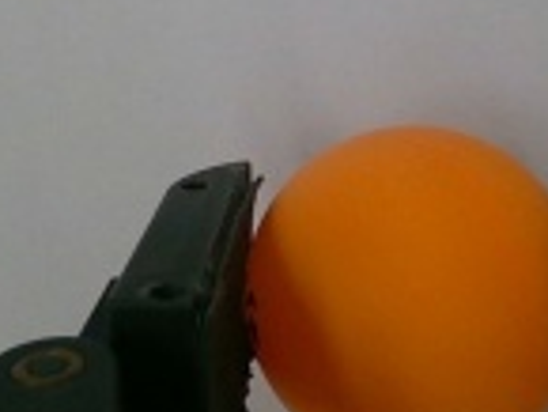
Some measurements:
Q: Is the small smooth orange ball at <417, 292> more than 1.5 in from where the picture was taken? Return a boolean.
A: True
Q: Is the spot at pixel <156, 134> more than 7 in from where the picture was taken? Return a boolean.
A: False
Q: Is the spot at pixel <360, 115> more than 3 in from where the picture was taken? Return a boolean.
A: True
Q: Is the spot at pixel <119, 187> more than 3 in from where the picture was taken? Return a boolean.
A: True
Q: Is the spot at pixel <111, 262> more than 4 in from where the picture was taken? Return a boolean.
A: True
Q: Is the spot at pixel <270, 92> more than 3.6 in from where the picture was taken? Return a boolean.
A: True
